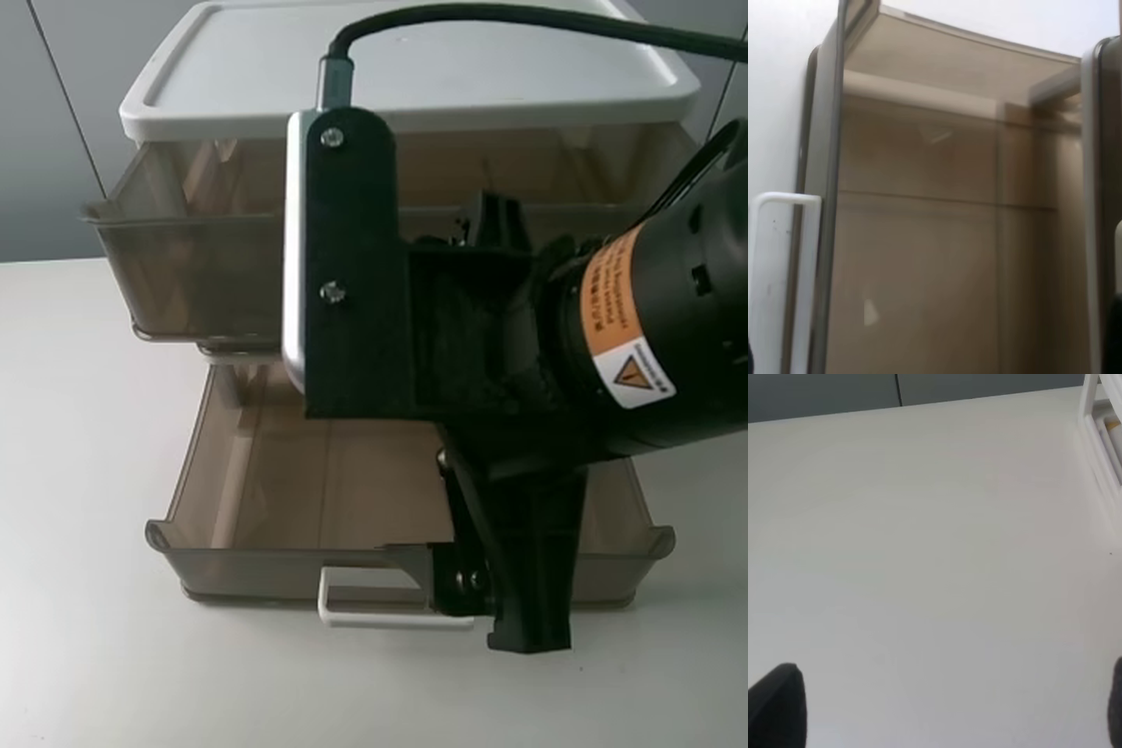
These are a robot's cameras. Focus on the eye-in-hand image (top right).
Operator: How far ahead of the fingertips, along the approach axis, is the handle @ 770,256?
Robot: 0.158 meters
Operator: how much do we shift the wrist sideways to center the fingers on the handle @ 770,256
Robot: left 0.092 meters
